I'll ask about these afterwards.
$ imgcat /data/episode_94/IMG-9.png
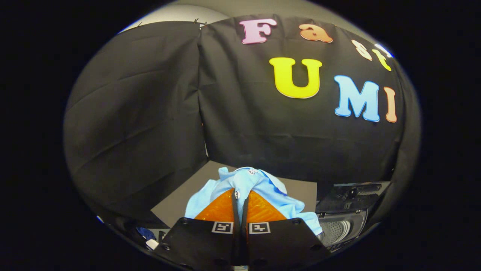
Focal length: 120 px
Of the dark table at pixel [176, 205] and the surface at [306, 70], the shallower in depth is the dark table at pixel [176, 205].
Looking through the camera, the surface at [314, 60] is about 482 millimetres away.
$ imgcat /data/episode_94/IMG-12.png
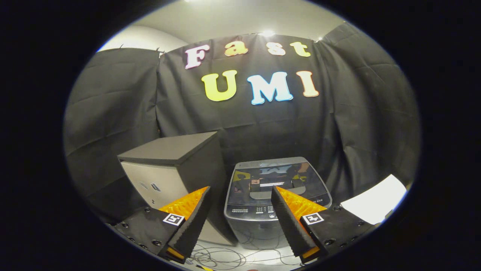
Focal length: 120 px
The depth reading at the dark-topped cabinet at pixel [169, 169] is 245 millimetres.
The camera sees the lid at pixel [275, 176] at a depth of 499 millimetres.
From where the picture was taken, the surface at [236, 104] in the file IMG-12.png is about 990 millimetres away.
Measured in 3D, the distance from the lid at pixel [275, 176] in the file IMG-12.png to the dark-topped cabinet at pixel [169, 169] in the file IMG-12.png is 428 millimetres.
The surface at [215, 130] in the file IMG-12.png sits 1013 millimetres from the camera.
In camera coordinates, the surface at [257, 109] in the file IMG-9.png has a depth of 714 millimetres.
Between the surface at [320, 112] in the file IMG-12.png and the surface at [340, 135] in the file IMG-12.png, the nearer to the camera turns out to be the surface at [340, 135] in the file IMG-12.png.
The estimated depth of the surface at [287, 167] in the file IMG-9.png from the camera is 810 millimetres.
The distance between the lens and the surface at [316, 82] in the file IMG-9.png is 554 millimetres.
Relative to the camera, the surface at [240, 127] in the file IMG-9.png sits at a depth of 754 millimetres.
